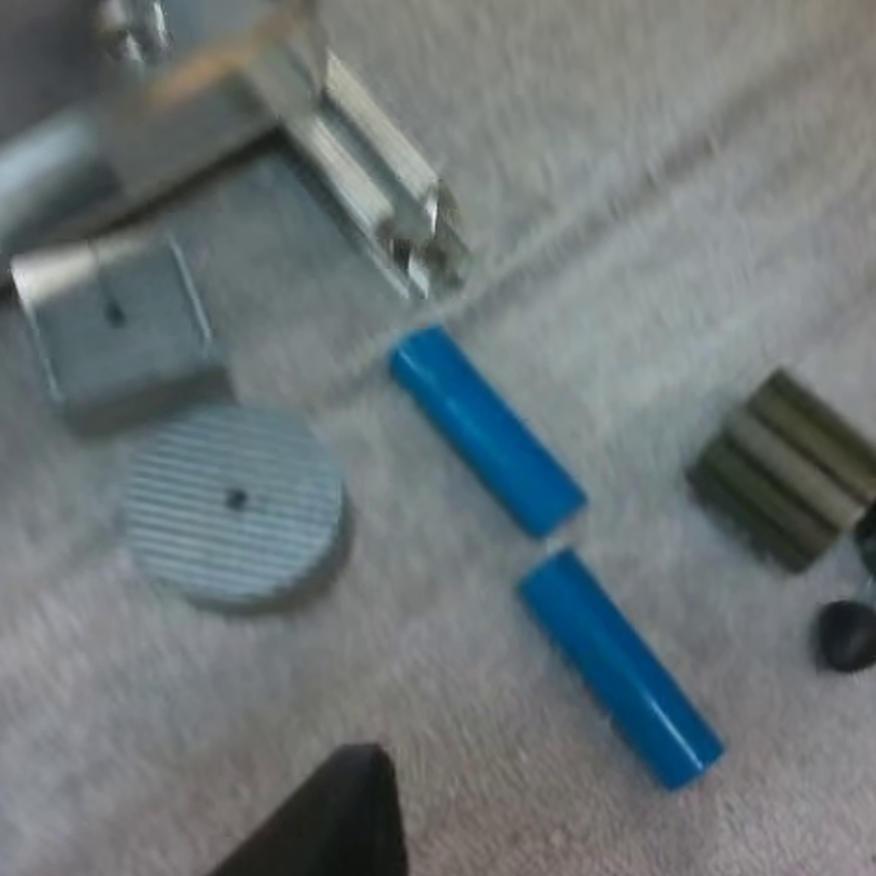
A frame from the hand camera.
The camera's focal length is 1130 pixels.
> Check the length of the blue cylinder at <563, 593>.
6.4 cm.
